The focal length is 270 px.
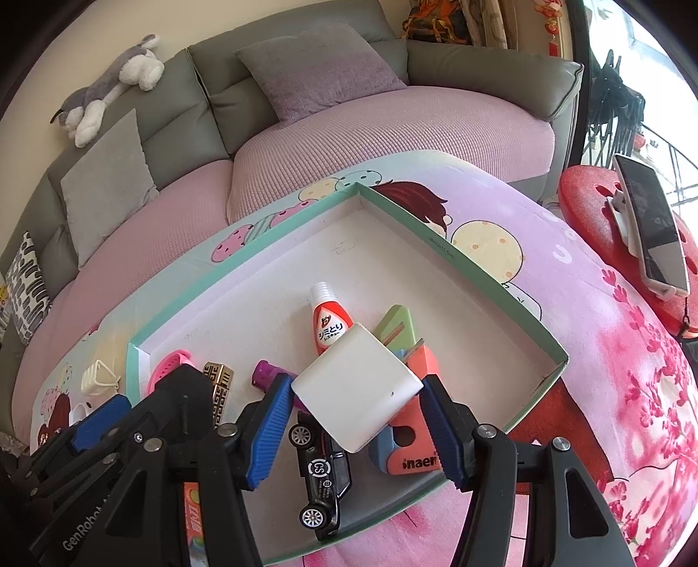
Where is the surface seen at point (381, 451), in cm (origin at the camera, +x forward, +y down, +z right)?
(12.1, 7.2, 1.4)

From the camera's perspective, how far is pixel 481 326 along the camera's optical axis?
161 mm

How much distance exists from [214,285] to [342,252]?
12.5 cm

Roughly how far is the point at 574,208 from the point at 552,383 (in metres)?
0.233

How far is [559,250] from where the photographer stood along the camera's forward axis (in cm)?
17.3

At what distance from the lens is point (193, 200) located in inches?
18.55

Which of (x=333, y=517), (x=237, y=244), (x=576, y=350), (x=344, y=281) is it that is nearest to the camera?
(x=333, y=517)

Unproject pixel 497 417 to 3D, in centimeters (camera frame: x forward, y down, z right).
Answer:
(12.9, 6.3, 8.3)

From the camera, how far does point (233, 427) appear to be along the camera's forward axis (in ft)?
0.251

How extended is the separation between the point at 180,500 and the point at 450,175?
34.0 centimetres

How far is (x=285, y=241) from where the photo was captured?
9.46 inches

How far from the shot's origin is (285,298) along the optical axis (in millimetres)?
216

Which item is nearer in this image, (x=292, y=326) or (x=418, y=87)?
(x=292, y=326)

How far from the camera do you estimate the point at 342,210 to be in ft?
0.812

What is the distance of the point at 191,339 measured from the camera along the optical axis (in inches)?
8.65

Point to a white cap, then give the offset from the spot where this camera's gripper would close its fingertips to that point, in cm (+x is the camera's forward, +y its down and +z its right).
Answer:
(320, 293), offset (5.7, -4.7, -2.4)

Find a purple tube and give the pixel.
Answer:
(268,375)

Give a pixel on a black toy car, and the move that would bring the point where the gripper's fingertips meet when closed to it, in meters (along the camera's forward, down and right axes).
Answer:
(325, 480), offset (-0.019, 0.047, -0.015)

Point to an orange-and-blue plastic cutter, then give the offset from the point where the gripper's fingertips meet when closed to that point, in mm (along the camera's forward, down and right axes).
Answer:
(415, 432), offset (-8, 25, 29)

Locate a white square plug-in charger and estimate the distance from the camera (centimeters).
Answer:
[356,393], 10.1 centimeters

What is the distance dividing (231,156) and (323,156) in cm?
55.4

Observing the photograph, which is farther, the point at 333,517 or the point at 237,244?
the point at 237,244
